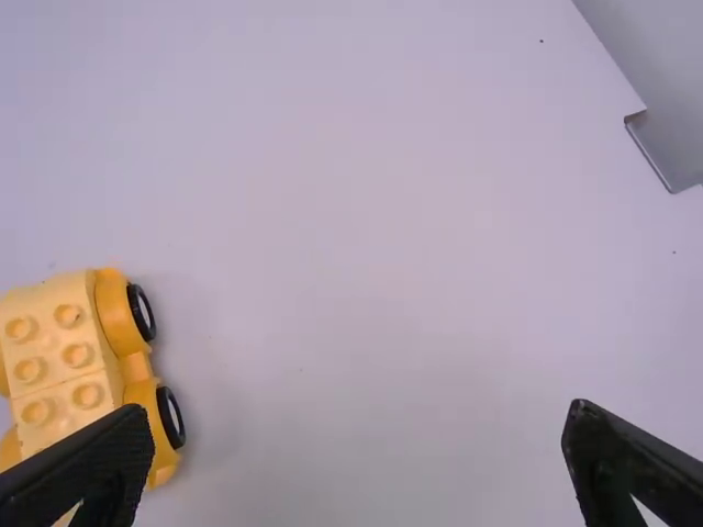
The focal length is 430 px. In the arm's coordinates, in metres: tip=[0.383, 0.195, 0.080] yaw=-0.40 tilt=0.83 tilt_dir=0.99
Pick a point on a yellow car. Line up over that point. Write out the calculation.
Yellow car: pixel (67, 368)
Where the gripper would land: (308, 427)
Error right in the image ≈ -0.093 m
Error up in the image ≈ 0.019 m
Image right, in the arm's axes = (cos(yaw), sin(yaw)) = (cos(-0.40), sin(-0.40)) = (0.921, -0.389)
Image up, in the arm's axes = (-sin(yaw), cos(yaw)) = (0.389, 0.921)
Move = error right × image right + error up × image up = -0.093 × (0.921, -0.389) + 0.019 × (0.389, 0.921) = (-0.078, 0.054) m
New position = tip + move = (0.383, 0.195) + (-0.078, 0.054) = (0.305, 0.249) m
Length of the move = √((-0.078)² + 0.054²) = 0.095 m
Lined up already (within 0.02 m)? 0.095 ≥ 0.02, so no
